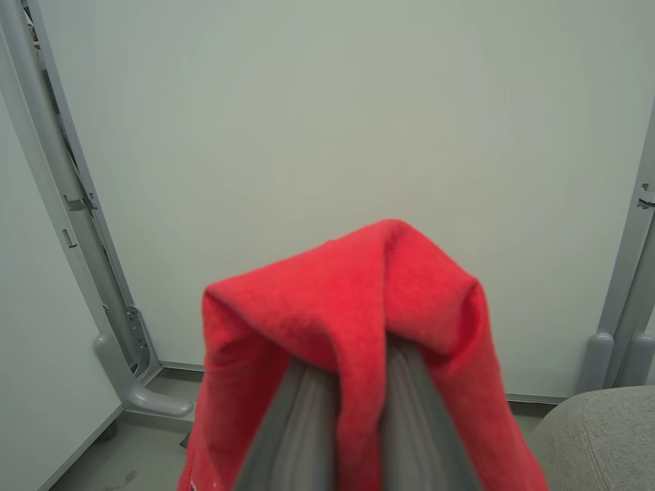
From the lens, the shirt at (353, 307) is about 7.2 centimetres away.
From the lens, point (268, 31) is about 49.6 centimetres away.
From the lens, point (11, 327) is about 52.8 centimetres away.
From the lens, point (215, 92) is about 55.4 centimetres away.
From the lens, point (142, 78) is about 57.2 centimetres away.
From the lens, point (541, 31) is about 42.0 centimetres away.
